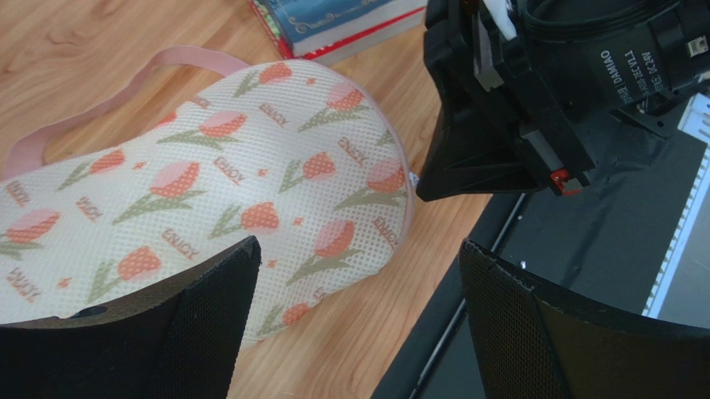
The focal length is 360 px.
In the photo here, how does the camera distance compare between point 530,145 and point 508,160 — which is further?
point 508,160

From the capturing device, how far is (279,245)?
0.727 ft

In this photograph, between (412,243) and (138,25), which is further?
(138,25)

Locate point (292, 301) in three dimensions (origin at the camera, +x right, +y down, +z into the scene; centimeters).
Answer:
(-4.1, 6.0, 22.1)

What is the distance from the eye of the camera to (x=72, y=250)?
22.4 centimetres

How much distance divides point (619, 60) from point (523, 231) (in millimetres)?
181

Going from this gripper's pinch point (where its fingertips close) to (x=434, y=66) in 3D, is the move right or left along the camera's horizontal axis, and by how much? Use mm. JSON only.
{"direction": "right", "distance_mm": 30}

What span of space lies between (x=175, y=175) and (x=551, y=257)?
11.11 inches

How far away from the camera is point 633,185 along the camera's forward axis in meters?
0.305

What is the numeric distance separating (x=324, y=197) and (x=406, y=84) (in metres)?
0.143

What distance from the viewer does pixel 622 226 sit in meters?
0.294

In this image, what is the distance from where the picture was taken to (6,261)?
0.225 m

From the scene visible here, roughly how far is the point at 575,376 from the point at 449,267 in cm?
21.0

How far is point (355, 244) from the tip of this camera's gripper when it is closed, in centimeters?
8.0

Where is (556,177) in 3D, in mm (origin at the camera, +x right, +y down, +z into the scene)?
(91, -12, 166)

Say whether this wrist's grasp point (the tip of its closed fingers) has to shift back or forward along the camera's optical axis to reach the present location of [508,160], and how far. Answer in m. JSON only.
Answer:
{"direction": "forward", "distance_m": 0.034}

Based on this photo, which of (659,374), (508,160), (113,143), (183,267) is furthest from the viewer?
(113,143)

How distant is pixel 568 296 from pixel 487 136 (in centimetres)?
11.0

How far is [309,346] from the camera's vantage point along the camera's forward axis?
25.3 cm

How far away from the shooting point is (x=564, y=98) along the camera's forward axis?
0.460ft

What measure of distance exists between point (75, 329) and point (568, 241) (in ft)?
1.032

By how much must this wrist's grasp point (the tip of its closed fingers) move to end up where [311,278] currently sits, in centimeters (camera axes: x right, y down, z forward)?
(-2.9, 2.8, 7.4)

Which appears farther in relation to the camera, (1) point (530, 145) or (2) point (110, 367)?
(1) point (530, 145)

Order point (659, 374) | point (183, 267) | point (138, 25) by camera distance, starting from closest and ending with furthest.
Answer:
point (659, 374)
point (183, 267)
point (138, 25)

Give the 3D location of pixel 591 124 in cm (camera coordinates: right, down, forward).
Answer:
(20.6, -7.0, 31.7)

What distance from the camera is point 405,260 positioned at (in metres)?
0.275

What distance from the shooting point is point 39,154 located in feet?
0.883
